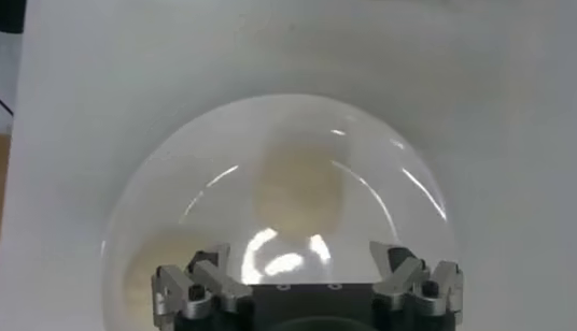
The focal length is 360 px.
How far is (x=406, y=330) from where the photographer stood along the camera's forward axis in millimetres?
143

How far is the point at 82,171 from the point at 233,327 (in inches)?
8.69

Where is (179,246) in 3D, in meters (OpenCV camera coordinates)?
(-0.094, 0.070, 0.302)

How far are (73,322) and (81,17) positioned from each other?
257 millimetres

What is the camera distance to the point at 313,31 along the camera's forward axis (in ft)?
1.073

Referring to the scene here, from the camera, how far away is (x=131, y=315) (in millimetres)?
293

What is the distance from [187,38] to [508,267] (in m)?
0.387

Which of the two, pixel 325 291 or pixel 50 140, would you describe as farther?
pixel 50 140

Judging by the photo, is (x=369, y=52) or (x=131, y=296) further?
(x=369, y=52)

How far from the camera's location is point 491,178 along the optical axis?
0.360 metres

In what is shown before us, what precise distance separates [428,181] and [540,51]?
18.8cm

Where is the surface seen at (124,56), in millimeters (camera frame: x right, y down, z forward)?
(-139, -93, 299)

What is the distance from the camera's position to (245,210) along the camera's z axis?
313mm

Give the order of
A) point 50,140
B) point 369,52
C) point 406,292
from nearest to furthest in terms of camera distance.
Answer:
point 406,292 → point 50,140 → point 369,52

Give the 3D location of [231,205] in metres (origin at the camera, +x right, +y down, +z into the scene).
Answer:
(-0.050, 0.035, 0.311)

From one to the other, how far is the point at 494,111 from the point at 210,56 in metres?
0.285

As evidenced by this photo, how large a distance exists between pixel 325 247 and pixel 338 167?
7.5 centimetres

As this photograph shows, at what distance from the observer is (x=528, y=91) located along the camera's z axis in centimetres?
36.6

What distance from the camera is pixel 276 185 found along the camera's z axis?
317 mm

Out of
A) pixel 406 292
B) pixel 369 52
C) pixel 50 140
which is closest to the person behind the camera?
pixel 406 292

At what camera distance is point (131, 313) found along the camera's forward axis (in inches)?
11.53

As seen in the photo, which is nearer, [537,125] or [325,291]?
[325,291]

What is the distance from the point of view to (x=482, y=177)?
35.8 cm
